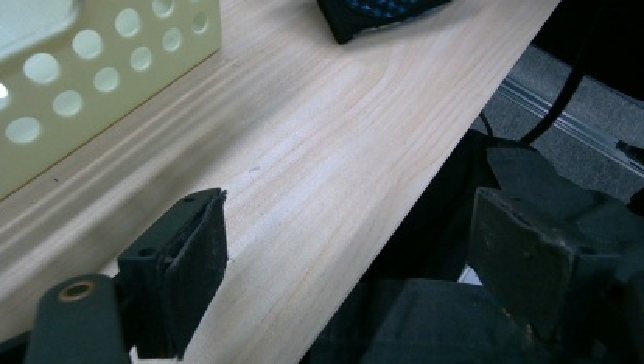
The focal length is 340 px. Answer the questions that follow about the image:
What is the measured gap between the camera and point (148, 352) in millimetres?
64

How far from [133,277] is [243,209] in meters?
0.068

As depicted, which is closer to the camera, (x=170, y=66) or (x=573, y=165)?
(x=170, y=66)

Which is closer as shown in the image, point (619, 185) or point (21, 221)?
point (21, 221)

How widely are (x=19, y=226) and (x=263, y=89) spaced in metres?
0.104

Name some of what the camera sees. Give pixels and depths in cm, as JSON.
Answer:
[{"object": "pale yellow perforated basket", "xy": [86, 66], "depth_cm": 10.9}, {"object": "held glove", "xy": [381, 11], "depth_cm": 18.4}]

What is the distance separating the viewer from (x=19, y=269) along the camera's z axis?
4.15 inches

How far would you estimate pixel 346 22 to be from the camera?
17.9 cm

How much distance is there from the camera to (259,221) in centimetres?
12.6

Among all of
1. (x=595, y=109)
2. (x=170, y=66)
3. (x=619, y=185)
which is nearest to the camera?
(x=170, y=66)

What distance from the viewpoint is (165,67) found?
140 mm

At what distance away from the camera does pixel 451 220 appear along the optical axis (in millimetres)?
229

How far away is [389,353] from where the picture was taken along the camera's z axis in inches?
7.41

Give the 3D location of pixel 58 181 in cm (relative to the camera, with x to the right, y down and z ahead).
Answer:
(-9.5, 0.0, 12.1)

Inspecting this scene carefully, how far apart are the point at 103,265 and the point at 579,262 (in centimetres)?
12.9

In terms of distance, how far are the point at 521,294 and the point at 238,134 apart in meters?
0.114

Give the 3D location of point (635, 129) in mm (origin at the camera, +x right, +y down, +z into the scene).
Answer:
(1095, -182, 1171)

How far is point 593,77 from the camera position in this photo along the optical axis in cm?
115.7
